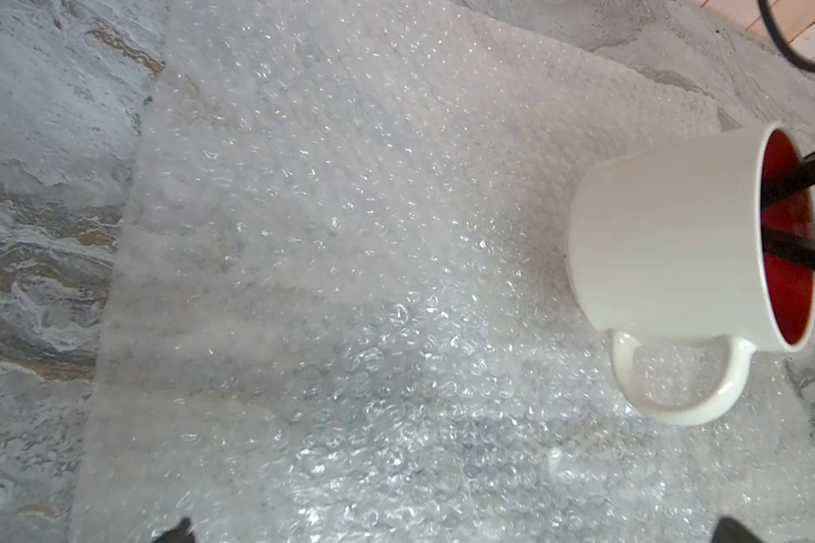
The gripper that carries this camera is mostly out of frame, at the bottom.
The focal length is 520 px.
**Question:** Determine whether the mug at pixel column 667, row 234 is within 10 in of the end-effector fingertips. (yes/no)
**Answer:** Yes

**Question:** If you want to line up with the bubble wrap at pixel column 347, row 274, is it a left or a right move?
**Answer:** left

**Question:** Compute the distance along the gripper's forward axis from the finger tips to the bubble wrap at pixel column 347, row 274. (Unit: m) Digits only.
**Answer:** 0.14

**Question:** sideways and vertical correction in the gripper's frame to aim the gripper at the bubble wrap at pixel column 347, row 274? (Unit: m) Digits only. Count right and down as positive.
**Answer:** (-0.05, 0.03)

